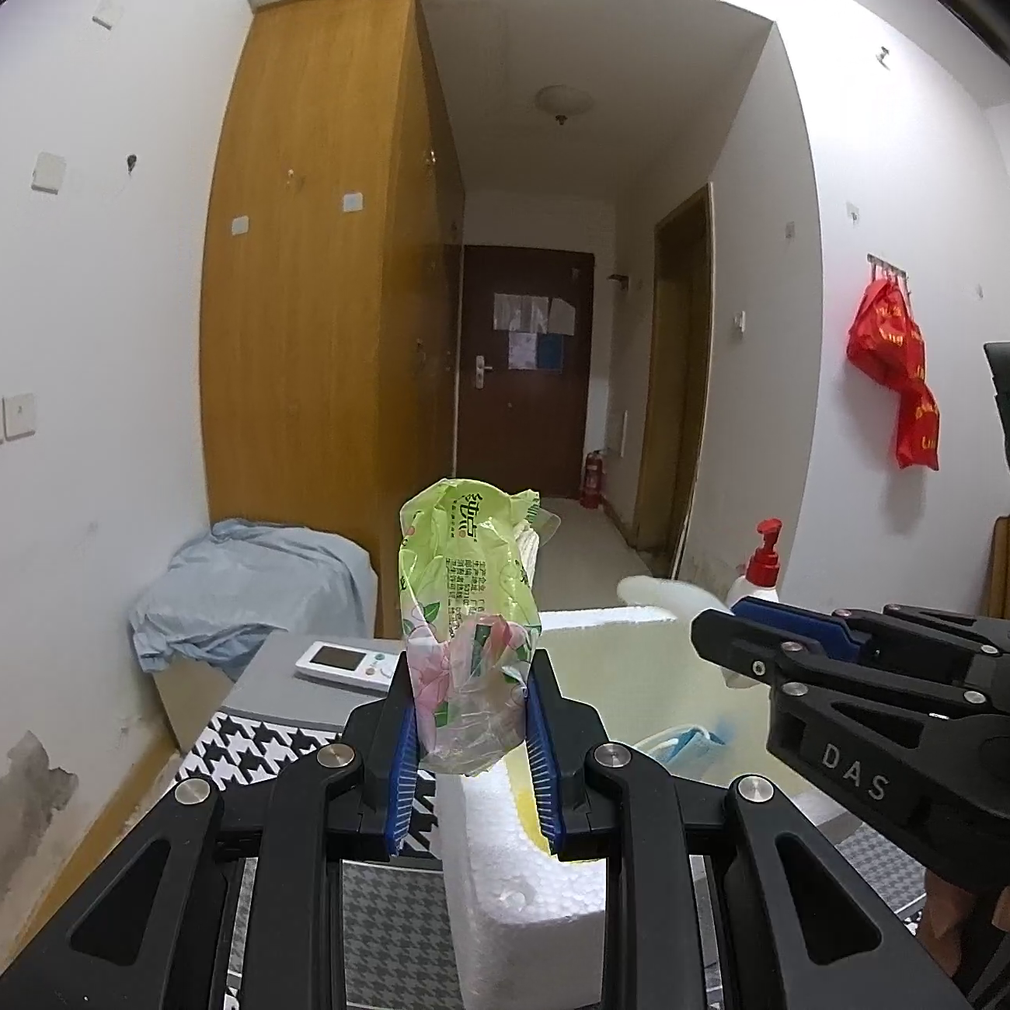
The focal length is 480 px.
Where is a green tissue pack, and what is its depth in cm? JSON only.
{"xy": [468, 614], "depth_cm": 11.0}
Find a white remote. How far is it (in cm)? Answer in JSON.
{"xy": [348, 663], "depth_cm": 44.8}
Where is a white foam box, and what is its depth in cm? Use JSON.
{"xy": [523, 879], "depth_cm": 10.9}
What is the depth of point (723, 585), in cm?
167.4
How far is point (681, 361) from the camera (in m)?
2.402
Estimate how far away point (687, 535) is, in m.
2.067
